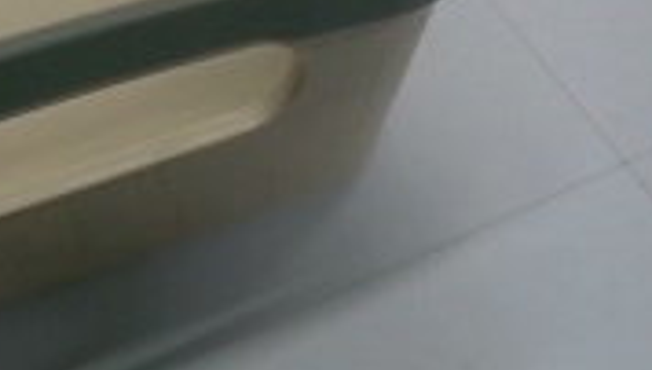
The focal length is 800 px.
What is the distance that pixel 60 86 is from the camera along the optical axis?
0.437ft

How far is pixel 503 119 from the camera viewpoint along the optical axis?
0.808 ft

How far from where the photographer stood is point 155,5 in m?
0.13

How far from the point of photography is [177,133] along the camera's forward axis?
6.57 inches

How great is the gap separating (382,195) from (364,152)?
1.6cm

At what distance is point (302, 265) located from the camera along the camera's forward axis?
0.21 metres

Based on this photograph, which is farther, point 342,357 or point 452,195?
point 452,195

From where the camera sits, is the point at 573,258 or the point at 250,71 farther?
the point at 250,71

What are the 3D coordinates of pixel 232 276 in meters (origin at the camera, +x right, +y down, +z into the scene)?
(-0.024, 0.024, 0.205)

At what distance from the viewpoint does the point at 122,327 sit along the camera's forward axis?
19.4 centimetres

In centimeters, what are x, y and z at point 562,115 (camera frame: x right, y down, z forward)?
(7.3, -2.1, 25.0)

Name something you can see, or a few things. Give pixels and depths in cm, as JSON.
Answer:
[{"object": "bin", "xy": [78, 34], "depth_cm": 12.9}]

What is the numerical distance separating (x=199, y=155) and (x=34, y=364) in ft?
0.22

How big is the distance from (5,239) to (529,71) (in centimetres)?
16.9

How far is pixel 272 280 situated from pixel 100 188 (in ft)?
0.20

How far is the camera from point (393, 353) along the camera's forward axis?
199 mm

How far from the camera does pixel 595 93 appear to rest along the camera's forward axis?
257 millimetres
